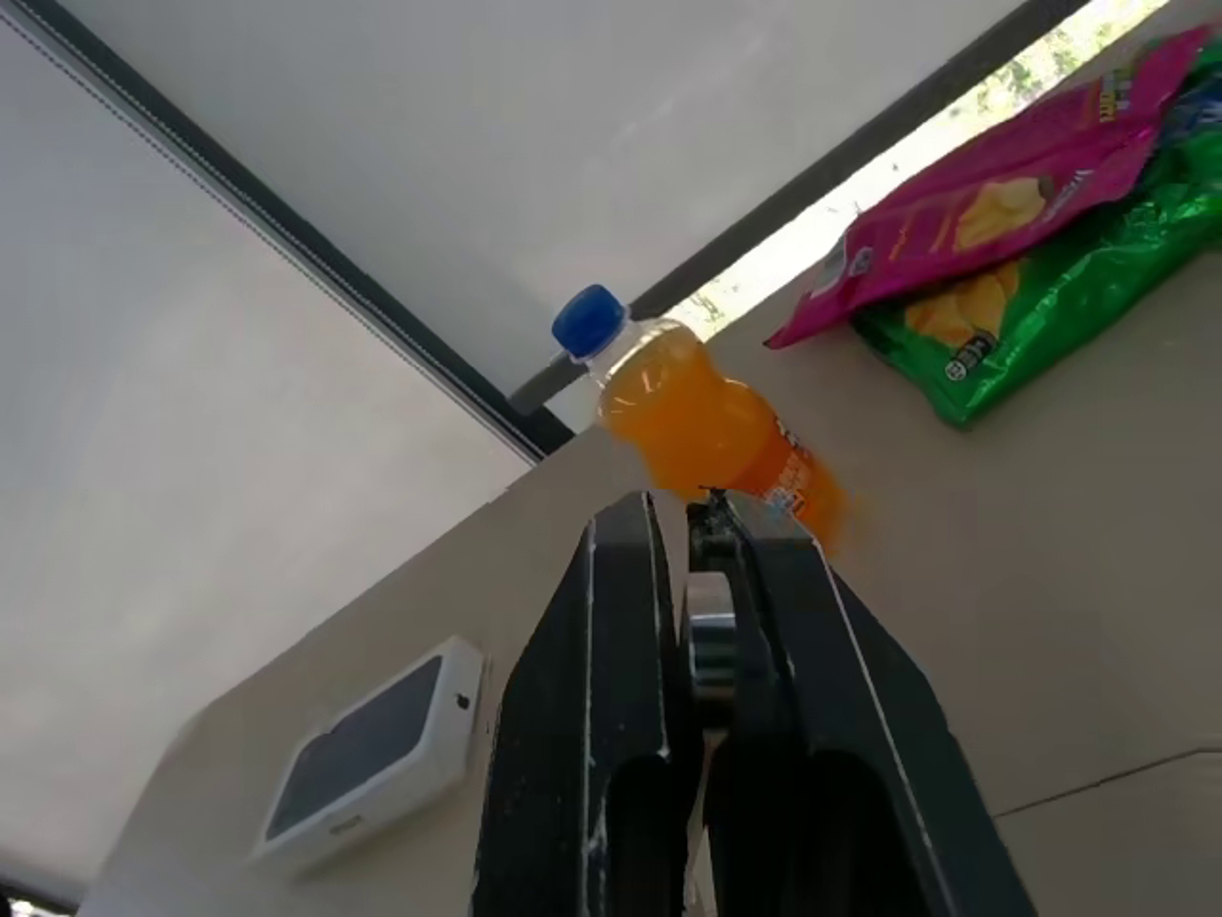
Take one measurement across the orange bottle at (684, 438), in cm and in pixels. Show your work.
Actual size ≈ 5.5 cm
Edge pixels: (652, 474), (738, 382)
Size in pixels = √((738 − 652)² + (474 − 382)²) = 126 px
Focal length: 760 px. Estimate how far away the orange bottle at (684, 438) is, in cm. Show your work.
Distance from the camera = focal length × actual size ÷ size in pixels = 760 × 5.5 ÷ 126 = 33.2 cm
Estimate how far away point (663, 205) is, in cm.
66.9
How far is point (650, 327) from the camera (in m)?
0.320
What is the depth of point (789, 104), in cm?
60.2
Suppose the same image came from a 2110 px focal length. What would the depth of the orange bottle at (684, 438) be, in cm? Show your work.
Distance from the camera = focal length × actual size ÷ size in pixels = 2110 × 5.5 ÷ 126 = 92.1 cm
